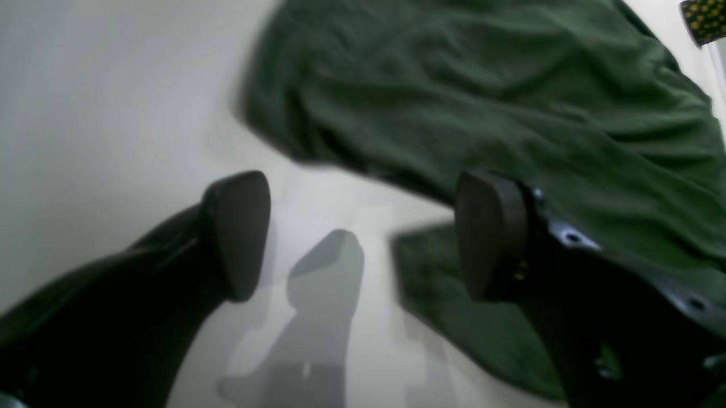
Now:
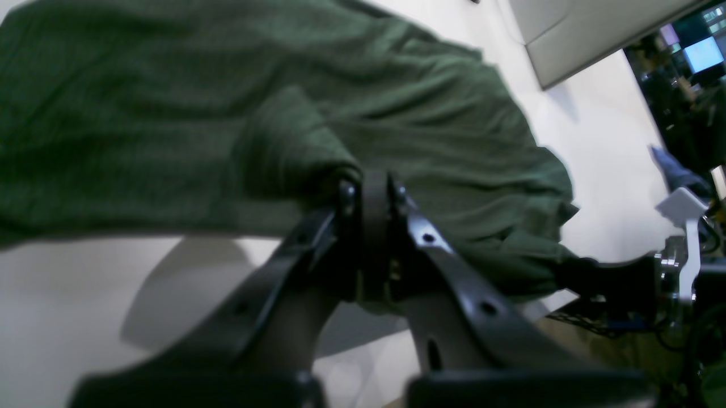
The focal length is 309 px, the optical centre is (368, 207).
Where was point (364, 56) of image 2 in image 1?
[634, 71]
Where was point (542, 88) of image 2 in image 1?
out of view
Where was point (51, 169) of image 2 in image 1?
[373, 107]
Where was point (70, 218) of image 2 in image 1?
[379, 159]
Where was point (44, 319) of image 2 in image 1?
[340, 248]
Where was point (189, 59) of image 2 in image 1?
[487, 33]
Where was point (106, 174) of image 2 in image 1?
[410, 126]
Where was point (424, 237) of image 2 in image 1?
on the gripper
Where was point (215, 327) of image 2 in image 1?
on the gripper
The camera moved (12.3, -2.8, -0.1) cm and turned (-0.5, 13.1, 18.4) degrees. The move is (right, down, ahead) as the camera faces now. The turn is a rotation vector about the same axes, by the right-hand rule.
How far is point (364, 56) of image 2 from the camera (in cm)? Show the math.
Match in image 1: (634, 71)
Lens distortion: small
Without the rotation = (634, 71) rotated by (0.5, -13.1, -18.4) degrees = (485, 29)
Disparity in x = 485 − 364 = 121 px
Pixels from centre = 485 − 368 = 117 px
Depth = (focal length × move right − pixels from centre × move ahead) ÷ disparity = (309 × 12.3 − 117 × (-0.1)) ÷ 121 = (3800.7 − (-11.7)) ÷ 121 = 3812.4 ÷ 121 = 31.5 cm
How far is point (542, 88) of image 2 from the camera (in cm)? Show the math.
Match in image 1: out of view, so can't triangulate
Depth ≈ 65.9 cm
